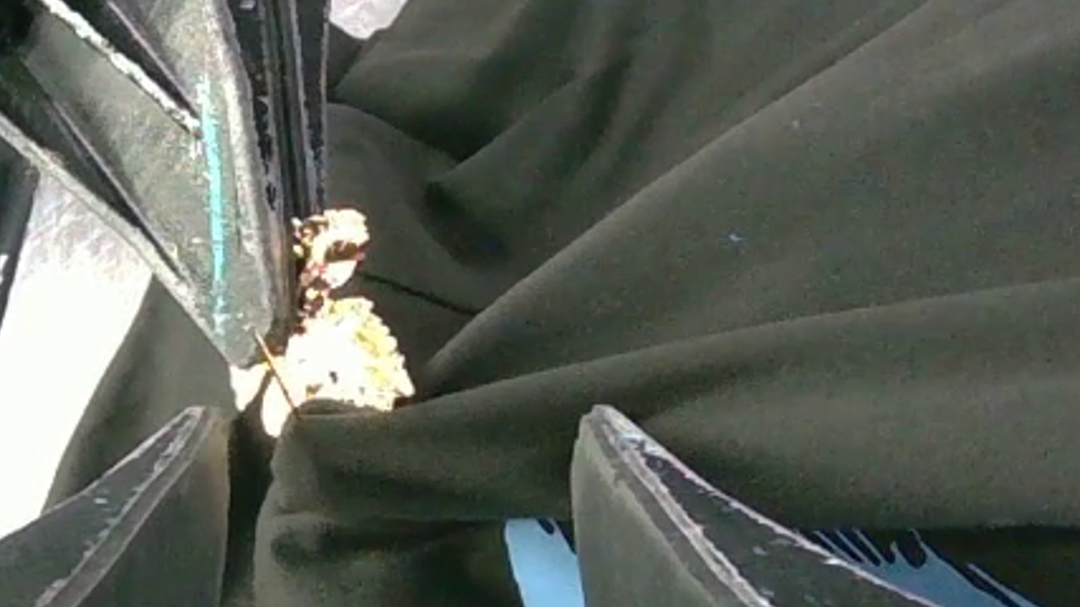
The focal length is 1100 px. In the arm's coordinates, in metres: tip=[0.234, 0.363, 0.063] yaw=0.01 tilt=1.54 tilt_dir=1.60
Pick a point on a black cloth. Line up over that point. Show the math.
Black cloth: at (886, 160)
Spot straight below the gripper: (465, 486)
Offset right in the picture: about 0.069 m
Offset up in the picture: about 0.041 m
Picture right, in the arm's axes = (cos(yaw), sin(yaw)) = (cos(0.01), sin(0.01)) = (1.000, 0.010)
Picture up, in the arm's axes = (-sin(yaw), cos(yaw)) = (-0.010, 1.000)
Move = offset right * picture right + offset up * picture up = 0.069 * (1.000, 0.010) + 0.041 * (-0.010, 1.000) = (0.069, 0.042) m
New position = tip + move = (0.234, 0.363) + (0.069, 0.042) = (0.303, 0.405) m
Length of the move = sqrt(0.069^2 + 0.042^2) = 0.081 m
Lined up to begin with (within 0.02 m)? 0.081 >= 0.02, so no
